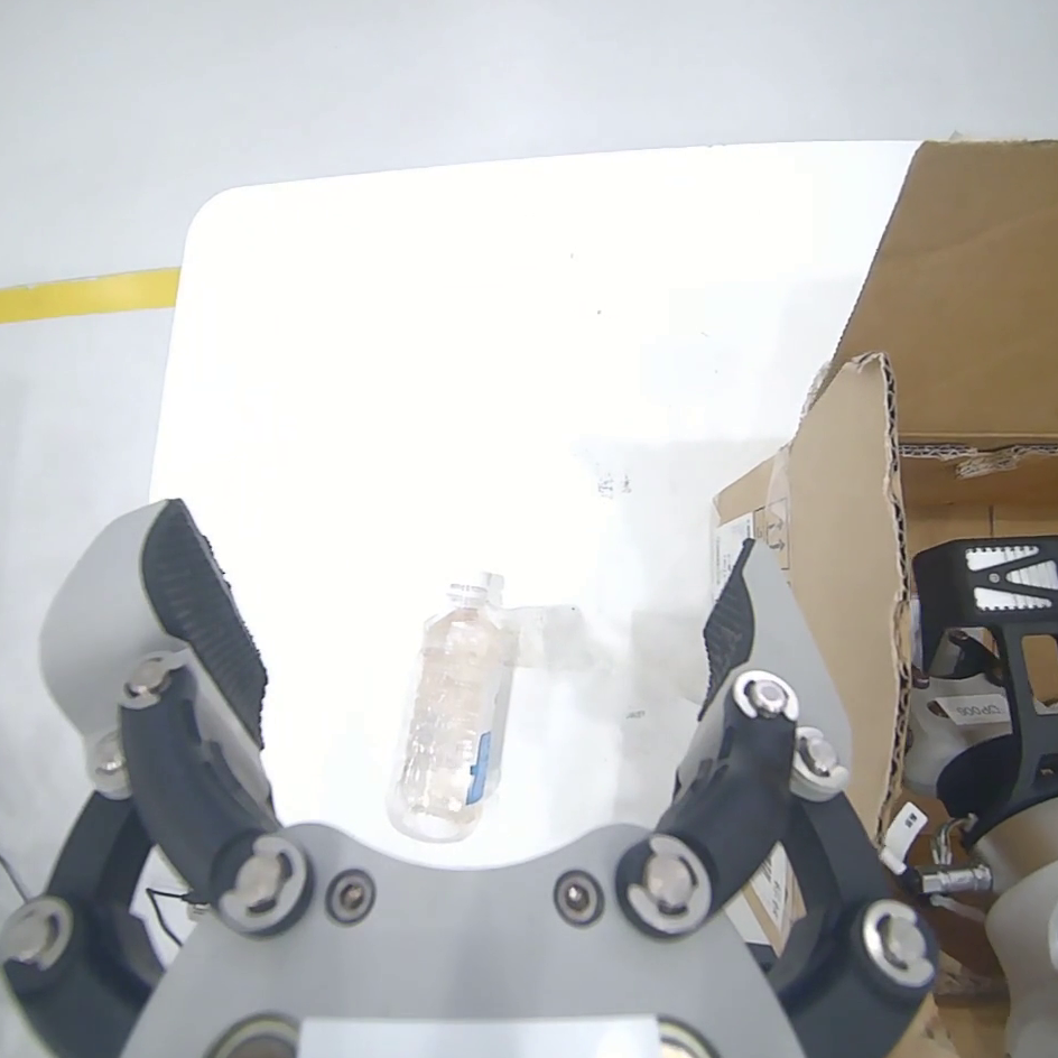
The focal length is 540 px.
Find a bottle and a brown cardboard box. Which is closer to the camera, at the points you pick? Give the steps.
Bottle: pixel (442, 783), depth ≈ 38.4 cm
Brown cardboard box: pixel (1035, 294), depth ≈ 16.4 cm
Depths: 16.4 < 38.4
Closer to the camera: brown cardboard box
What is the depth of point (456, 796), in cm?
36.9
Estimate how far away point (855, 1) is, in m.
0.999
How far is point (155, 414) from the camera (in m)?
1.208
